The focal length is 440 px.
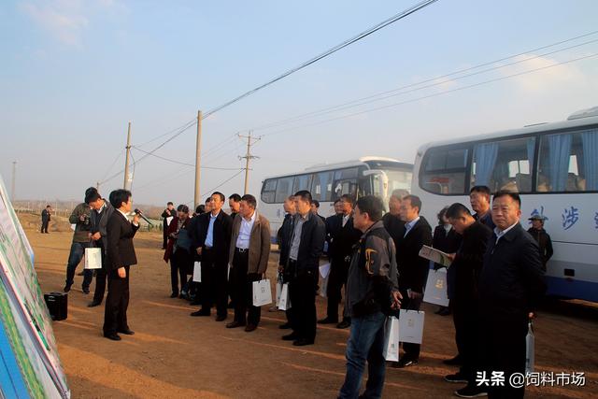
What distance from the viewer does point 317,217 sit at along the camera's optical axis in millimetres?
6027

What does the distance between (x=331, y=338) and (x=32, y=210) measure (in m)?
67.0

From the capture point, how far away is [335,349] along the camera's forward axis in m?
5.64

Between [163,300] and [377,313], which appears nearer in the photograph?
[377,313]

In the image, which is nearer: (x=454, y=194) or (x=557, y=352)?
(x=557, y=352)

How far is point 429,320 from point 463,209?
3.69 metres

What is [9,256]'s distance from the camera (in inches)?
134

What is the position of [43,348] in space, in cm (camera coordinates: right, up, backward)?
(-190, -111, -330)

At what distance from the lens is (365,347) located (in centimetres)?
355

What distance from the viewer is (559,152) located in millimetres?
8070

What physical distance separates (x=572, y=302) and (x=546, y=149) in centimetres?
400

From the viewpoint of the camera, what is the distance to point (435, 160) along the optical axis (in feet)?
34.7

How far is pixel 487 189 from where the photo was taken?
476 cm

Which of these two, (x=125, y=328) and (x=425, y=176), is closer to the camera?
(x=125, y=328)

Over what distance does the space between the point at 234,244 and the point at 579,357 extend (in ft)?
15.8

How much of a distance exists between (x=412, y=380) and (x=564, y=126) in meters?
5.97

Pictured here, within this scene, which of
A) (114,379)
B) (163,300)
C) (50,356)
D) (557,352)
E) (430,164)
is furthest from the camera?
(430,164)

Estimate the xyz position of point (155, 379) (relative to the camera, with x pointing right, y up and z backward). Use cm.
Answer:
(-143, -179, -441)

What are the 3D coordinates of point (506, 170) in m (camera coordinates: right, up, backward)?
(4.19, 0.58, -8.95)

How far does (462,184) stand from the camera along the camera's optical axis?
9.74 meters

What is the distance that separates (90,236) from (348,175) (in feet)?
28.2

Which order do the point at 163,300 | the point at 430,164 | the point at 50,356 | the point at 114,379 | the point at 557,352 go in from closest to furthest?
the point at 50,356, the point at 114,379, the point at 557,352, the point at 163,300, the point at 430,164

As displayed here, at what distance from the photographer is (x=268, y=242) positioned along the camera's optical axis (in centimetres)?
636
